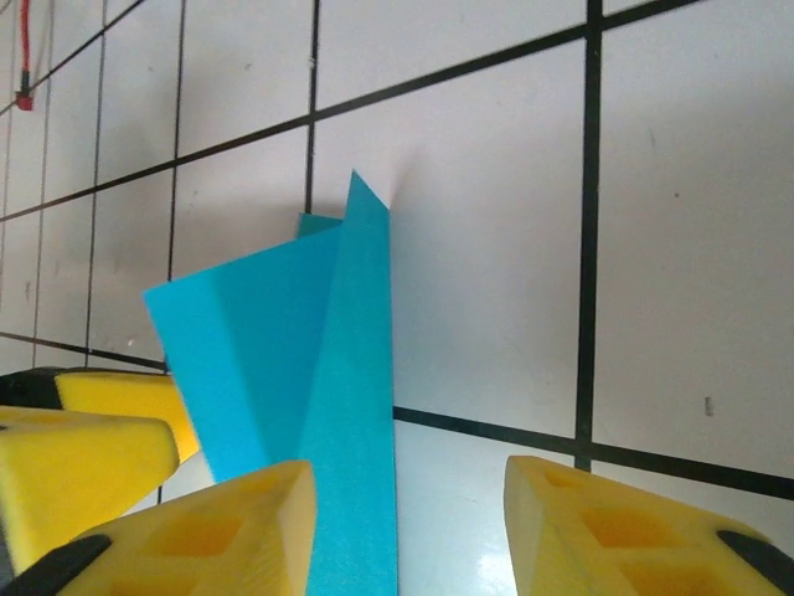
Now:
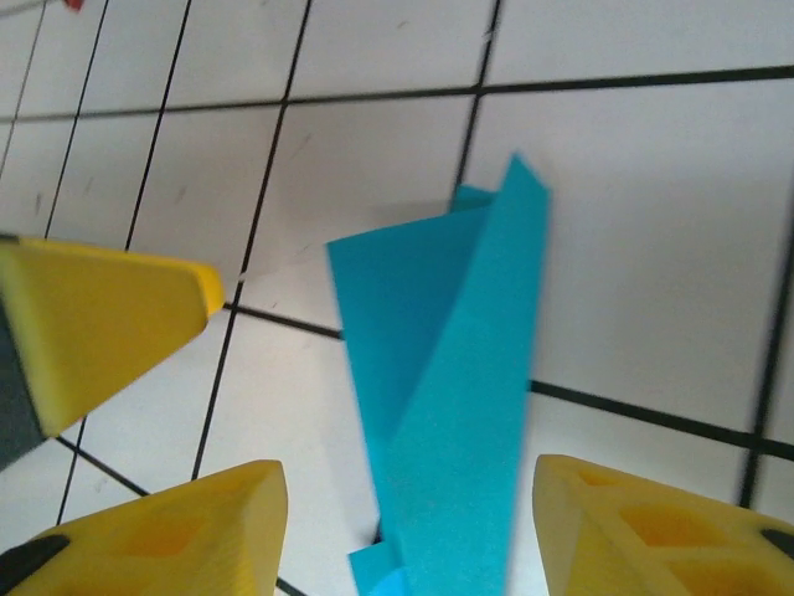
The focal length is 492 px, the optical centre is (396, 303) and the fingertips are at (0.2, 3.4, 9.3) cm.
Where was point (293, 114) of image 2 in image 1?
[182, 172]
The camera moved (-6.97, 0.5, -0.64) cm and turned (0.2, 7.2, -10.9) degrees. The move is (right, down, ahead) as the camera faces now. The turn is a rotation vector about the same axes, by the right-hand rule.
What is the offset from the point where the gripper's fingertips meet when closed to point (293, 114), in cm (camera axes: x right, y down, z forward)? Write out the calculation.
Same point in image 1: (182, 172)
Lens distortion: small
With the camera's turn undone = (182, 172) rotated by (-0.2, -7.2, 10.9) degrees = (136, 119)
Shift in x = 136 − 293 = -157 px
Pixels from centre = 136 − 396 = -260 px
Depth = (focal length × move right − pixels from centre × move ahead) / shift = (492 × (-6.97) − (-260) × (-0.64)) / (-157) = (-3429.24 − 166.4) / (-157) = -3595.64 / (-157) = 22.9 cm
Right of the camera = (x − centre x) × depth / focal length = (293 − 396) × 22.9 / 492 = -4.8 cm
Down from the camera = (y − centre y) × depth / focal length = (114 − 303) × 22.9 / 492 = -8.8 cm
From the fingertips = (right, down, depth) − fingertips = (-4.8, -8.8, 22.9) − (0.2, 3.4, 9.3) = (-5.0, -12.2, 13.6) cm
If I closed now, would that point be between the fingertips? no
